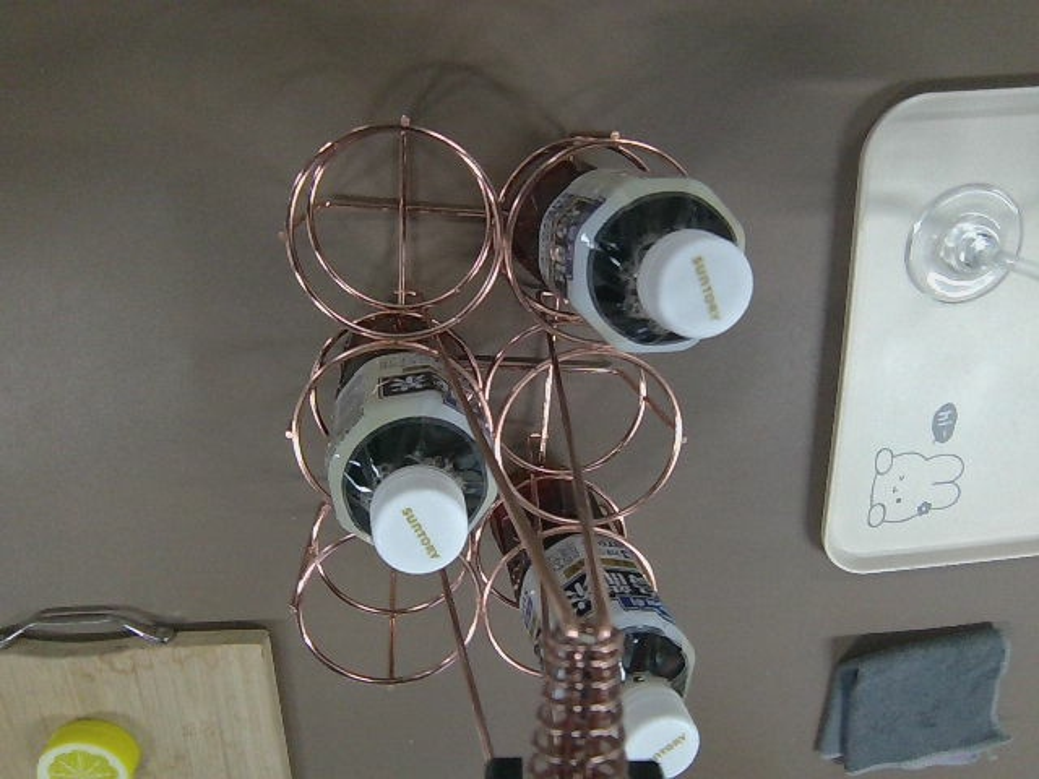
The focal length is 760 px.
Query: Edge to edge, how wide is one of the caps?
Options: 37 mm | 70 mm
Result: 37 mm
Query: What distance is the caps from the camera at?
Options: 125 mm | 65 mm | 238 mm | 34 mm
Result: 238 mm
